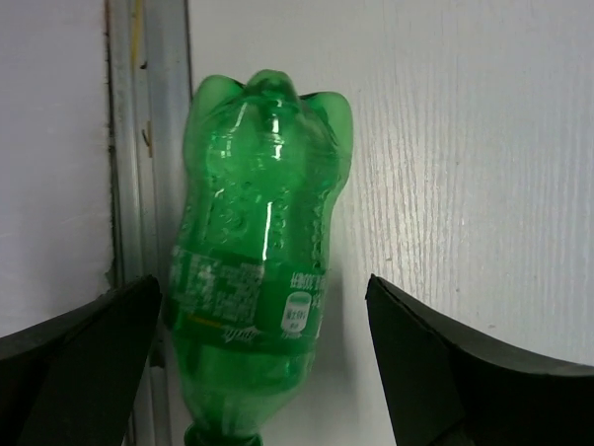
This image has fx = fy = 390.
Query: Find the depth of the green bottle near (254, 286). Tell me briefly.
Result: About 121 millimeters.
